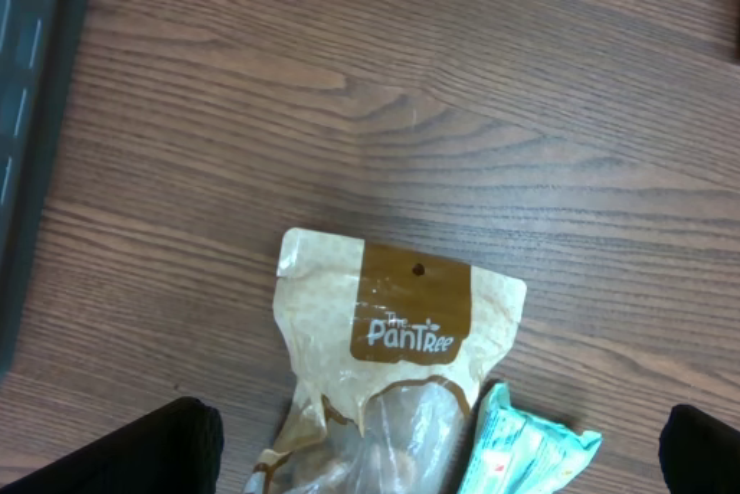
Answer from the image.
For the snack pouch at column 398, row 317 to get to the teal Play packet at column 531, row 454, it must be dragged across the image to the right.
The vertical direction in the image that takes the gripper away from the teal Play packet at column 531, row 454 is up.
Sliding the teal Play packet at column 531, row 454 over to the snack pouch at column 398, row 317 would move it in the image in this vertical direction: up.
